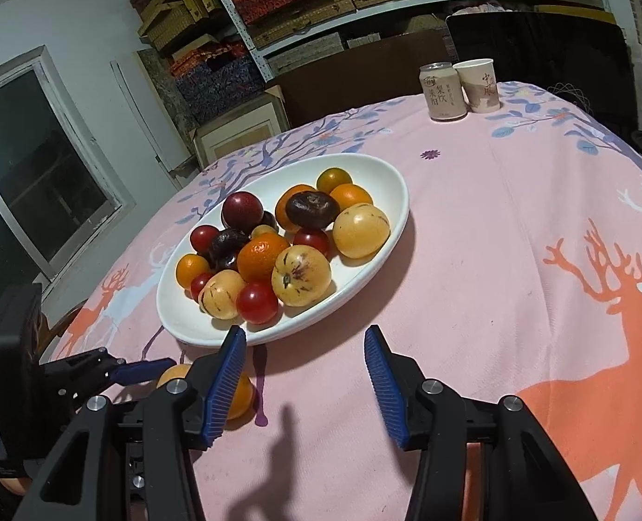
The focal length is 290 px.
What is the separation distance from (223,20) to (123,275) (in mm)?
1719

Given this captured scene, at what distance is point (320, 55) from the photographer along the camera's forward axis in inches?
43.95

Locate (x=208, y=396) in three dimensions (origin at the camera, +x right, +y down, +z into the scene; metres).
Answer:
(-0.033, 0.041, 0.074)

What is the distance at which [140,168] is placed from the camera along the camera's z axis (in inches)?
50.28

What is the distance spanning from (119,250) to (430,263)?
1.477m

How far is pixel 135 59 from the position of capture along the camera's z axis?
3.620ft

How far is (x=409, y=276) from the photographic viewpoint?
194 millimetres

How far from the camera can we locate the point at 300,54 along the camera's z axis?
3.720 ft

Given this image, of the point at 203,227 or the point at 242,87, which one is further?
the point at 242,87

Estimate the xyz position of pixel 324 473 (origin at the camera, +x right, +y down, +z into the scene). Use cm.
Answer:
(0.3, 10.7, 11.5)

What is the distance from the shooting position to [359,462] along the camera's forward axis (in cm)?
11.3

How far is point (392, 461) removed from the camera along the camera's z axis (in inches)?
4.24

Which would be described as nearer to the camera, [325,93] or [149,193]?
[325,93]

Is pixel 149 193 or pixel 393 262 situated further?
pixel 149 193

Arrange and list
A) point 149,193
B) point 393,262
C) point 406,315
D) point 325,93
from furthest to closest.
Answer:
1. point 149,193
2. point 325,93
3. point 393,262
4. point 406,315

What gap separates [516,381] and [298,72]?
1.439 m

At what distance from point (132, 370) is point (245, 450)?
0.114 m

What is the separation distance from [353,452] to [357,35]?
148.2 cm

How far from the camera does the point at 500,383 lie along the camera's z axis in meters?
0.112

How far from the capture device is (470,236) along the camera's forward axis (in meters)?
0.197

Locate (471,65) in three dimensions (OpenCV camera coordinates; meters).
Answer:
(0.247, -0.312, 0.332)

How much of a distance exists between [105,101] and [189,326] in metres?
1.588

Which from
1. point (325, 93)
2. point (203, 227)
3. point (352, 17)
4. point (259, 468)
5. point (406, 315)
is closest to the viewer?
point (259, 468)
